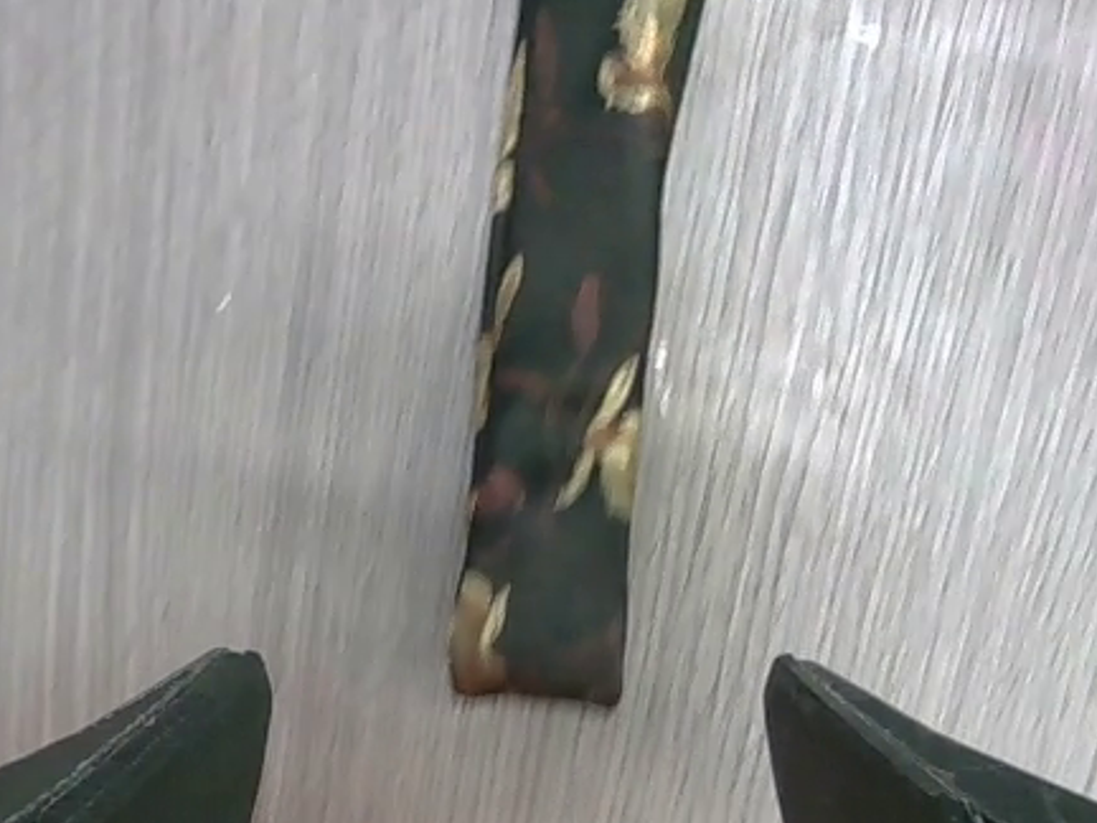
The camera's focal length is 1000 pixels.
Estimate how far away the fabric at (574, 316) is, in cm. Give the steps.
Physical size ≈ 3.3 cm
Opposite edges: (486, 305), (650, 326)
Apparent size = sqrt((650 - 486)^2 + (326 - 305)^2) = 165 px
Depth = focal length * physical size / apparent size = 1000 * 3.3 / 165 = 20.0 cm
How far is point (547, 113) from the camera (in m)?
0.195
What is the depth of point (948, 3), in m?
0.197
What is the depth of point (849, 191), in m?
0.204
